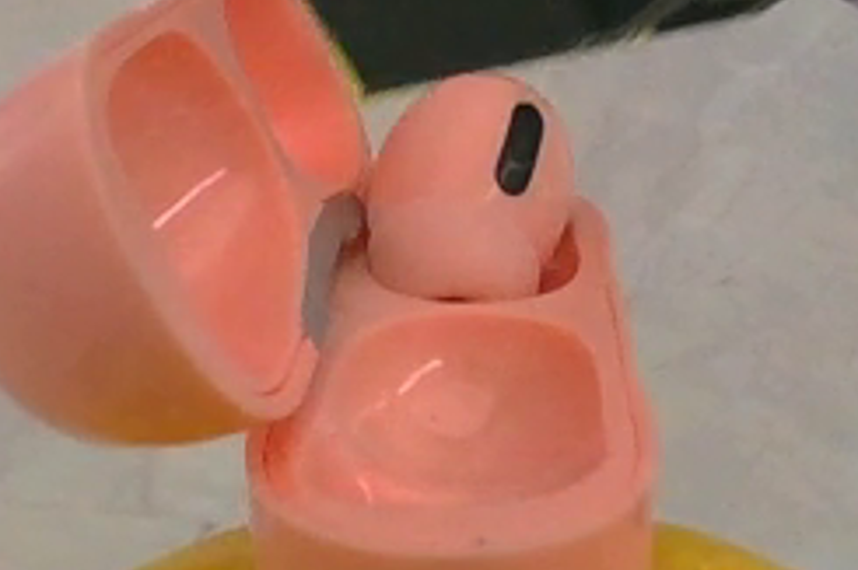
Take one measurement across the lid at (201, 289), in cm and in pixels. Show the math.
Physical size ~ 2.0 cm
Edges: (66, 53), (274, 417)
Apparent size = sqrt((274 - 66)**2 + (417 - 53)**2) = 419 px
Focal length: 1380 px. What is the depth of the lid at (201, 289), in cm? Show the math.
Depth = focal length * physical size / apparent size = 1380 * 2.0 / 419 = 6.6 cm
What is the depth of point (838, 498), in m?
0.437
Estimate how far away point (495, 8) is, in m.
0.176
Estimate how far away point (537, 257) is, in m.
0.091
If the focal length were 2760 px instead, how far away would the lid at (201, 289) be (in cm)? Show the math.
Depth = focal length * physical size / apparent size = 2760 * 2.0 / 419 = 13.2 cm
